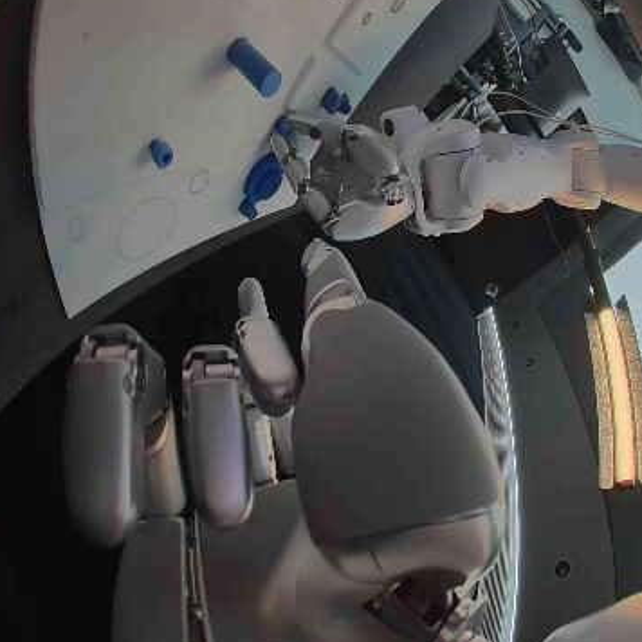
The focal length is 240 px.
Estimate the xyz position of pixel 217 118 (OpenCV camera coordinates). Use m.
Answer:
(-0.082, -0.131, 0.159)

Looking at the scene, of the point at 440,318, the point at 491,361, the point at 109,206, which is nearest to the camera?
the point at 109,206

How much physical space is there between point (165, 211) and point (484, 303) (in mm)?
4118

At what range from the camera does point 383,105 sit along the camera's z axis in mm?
408

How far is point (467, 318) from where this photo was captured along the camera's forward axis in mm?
2855

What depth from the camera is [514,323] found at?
2.798 m

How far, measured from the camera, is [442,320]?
2.051 metres

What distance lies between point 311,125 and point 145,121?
0.165m

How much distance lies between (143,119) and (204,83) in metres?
0.045

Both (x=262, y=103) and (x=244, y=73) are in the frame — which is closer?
(x=244, y=73)

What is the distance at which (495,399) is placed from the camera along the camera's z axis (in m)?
2.331

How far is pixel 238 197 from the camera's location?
289 millimetres

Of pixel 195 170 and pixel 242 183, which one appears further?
pixel 242 183

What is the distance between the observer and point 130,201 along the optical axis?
0.474ft

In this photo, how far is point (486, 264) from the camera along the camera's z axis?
3030 mm

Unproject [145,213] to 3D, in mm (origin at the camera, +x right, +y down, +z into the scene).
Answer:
(-150, -76, 169)

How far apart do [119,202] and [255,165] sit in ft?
0.535

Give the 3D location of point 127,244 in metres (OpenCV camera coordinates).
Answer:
(-0.174, -0.057, 0.174)

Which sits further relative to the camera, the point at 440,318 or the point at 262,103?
the point at 440,318

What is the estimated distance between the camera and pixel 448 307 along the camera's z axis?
2307mm

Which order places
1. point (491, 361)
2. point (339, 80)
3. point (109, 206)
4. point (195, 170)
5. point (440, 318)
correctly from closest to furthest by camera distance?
point (109, 206), point (195, 170), point (339, 80), point (440, 318), point (491, 361)

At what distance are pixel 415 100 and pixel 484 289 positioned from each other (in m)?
3.490

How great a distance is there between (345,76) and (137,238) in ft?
0.885
